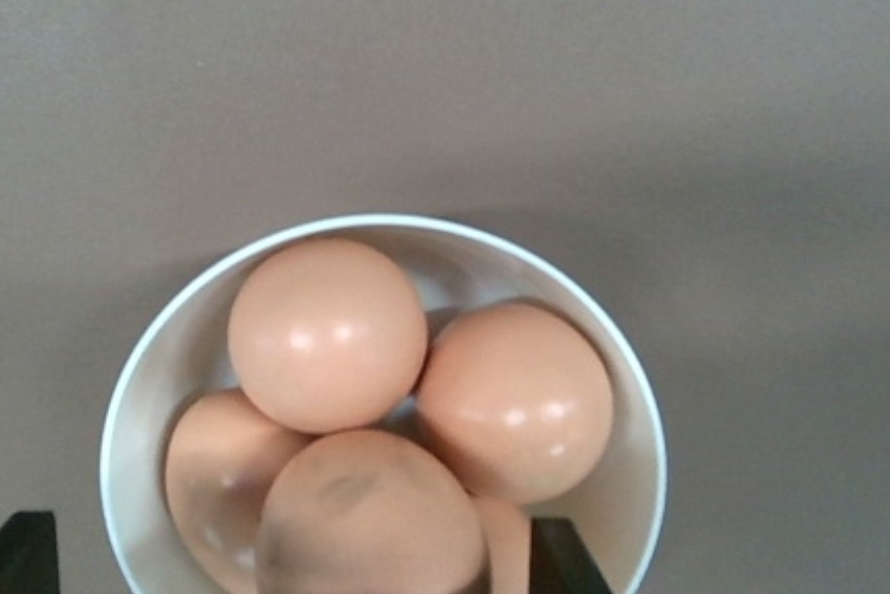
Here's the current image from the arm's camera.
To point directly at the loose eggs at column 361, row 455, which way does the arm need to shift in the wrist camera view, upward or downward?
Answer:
up
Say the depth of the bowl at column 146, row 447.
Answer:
about 0.184 metres
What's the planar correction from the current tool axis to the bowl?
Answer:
0.036 metres left, then 0.010 metres up
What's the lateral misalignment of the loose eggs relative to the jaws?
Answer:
0.012 metres right
